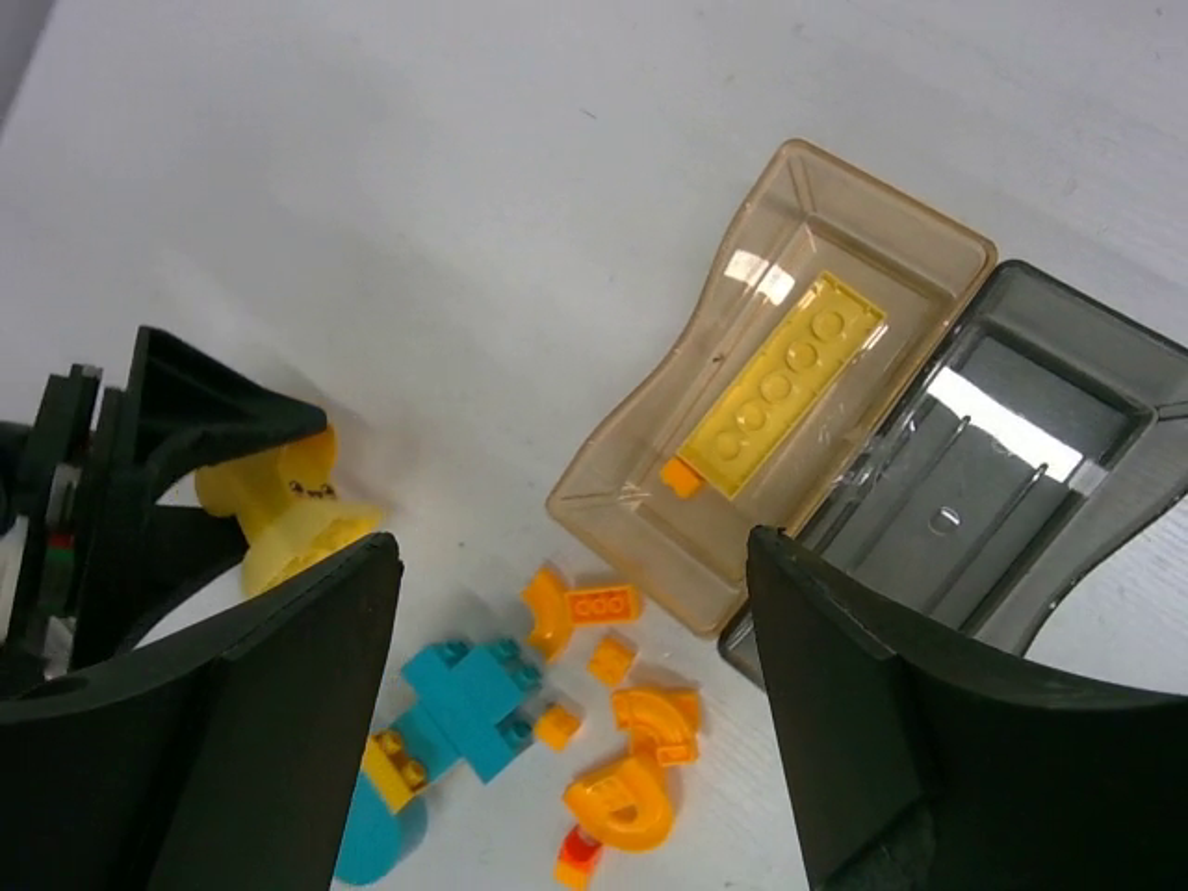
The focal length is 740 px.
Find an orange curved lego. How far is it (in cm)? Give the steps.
Location: (620, 802)
Edges: (605, 767), (642, 850)
Size in pixels = √((642 - 605)² + (850 - 767)²) = 91 px
True size ≈ 4.1 cm
Distance = focal length × true size / size in pixels = 740 × 4.1 / 91 = 33.3 cm
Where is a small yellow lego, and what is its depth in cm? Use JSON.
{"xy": [613, 658], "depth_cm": 32.8}
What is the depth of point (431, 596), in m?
0.372
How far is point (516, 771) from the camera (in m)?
0.353
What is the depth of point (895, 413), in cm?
25.0
